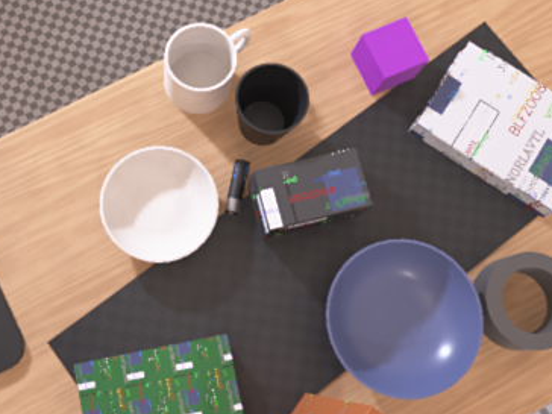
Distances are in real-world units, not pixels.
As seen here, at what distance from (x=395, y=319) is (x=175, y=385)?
27.2 cm

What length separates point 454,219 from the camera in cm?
98.3

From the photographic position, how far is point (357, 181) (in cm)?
90.0

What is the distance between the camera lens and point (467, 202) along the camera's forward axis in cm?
99.0

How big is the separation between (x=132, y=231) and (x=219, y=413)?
0.759 ft

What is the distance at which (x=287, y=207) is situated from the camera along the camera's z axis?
0.88m

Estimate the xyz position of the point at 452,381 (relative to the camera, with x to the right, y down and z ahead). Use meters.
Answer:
(0.194, 0.193, 0.892)

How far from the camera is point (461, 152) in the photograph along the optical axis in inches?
38.12

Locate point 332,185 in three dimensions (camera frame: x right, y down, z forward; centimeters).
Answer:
(6.4, -2.4, 89.5)

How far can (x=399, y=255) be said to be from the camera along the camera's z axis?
3.075 feet

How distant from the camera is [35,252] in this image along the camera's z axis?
2.964 ft

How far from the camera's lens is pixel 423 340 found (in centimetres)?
94.3

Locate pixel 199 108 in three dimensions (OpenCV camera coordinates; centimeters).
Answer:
(-9.3, -12.0, 94.5)

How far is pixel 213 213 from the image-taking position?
0.91m
